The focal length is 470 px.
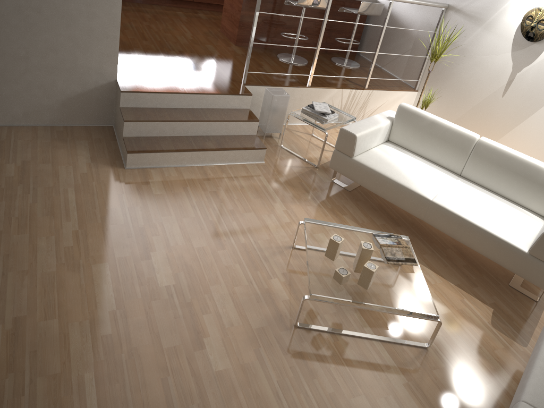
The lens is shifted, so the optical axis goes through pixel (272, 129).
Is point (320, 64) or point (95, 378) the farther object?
point (320, 64)

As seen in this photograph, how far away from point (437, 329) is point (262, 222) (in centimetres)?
136

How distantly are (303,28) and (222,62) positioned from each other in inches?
58.8

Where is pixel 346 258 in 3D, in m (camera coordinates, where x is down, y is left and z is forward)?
(0.79, -0.46, 2.84)

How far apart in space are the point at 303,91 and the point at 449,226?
216cm

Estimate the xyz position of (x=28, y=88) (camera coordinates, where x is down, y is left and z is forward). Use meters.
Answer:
(-0.33, 2.00, 3.83)

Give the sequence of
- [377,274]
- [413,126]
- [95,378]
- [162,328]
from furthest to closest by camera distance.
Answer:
[413,126] → [377,274] → [162,328] → [95,378]

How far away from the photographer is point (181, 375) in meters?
2.21

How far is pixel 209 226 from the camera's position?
3.25 meters

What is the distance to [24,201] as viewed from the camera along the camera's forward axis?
10.1 feet

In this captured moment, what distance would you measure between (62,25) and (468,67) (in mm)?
3982

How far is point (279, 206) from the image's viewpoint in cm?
363

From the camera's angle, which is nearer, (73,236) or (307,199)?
(73,236)

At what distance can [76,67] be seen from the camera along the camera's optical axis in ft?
12.8

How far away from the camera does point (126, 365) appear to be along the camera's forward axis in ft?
7.21

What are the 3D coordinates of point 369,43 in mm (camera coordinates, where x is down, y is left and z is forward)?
(-1192, -1355, 6468)

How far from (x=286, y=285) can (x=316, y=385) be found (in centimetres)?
67

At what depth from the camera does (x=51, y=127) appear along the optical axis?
13.2 ft

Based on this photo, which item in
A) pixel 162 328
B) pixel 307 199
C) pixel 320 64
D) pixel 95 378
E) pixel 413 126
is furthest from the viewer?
pixel 320 64

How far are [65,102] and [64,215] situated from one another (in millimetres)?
1312

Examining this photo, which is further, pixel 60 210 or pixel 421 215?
pixel 421 215

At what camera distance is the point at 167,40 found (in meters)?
5.41

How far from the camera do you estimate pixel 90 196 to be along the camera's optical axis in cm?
328
